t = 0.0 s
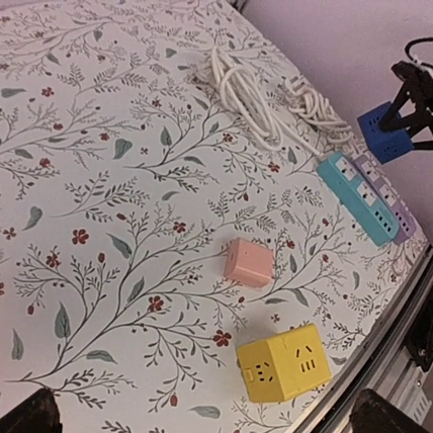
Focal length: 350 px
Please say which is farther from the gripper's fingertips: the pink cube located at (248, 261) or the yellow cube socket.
pink cube
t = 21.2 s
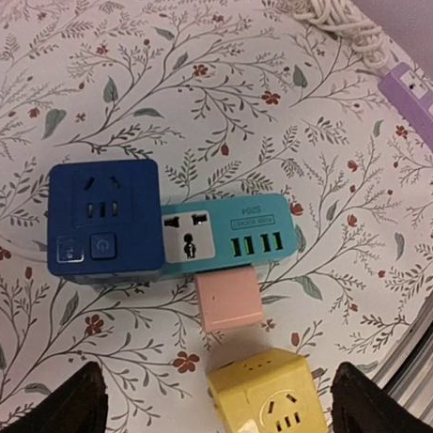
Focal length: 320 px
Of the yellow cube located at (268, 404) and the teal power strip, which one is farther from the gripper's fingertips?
teal power strip
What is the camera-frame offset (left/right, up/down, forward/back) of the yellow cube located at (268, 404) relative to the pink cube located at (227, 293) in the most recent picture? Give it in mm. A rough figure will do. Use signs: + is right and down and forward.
+23, +59, -48
